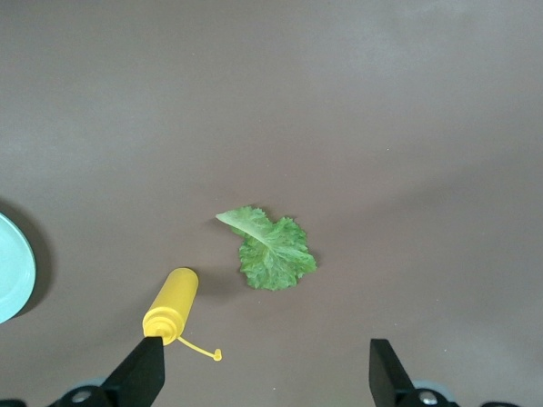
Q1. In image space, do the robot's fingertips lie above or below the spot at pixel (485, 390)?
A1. The robot's fingertips appear above the spot at pixel (485, 390) in the photo.

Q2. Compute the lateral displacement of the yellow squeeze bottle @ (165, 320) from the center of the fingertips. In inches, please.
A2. 5.3 in to the left.

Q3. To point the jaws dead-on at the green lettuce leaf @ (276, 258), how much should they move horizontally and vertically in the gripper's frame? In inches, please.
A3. You'd move 0.5 in to the left and 1.7 in down.

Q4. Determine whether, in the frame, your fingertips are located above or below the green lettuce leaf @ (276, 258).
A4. In the frame, the fingertips are below the green lettuce leaf @ (276, 258).

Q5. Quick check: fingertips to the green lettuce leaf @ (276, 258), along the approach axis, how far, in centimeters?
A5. Around 37.3 cm forward.

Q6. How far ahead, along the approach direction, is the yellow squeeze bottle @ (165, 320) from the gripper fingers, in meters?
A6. Close to 0.235 m.

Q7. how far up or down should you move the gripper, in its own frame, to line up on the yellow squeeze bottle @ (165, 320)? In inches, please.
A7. It's 3.3 in down.

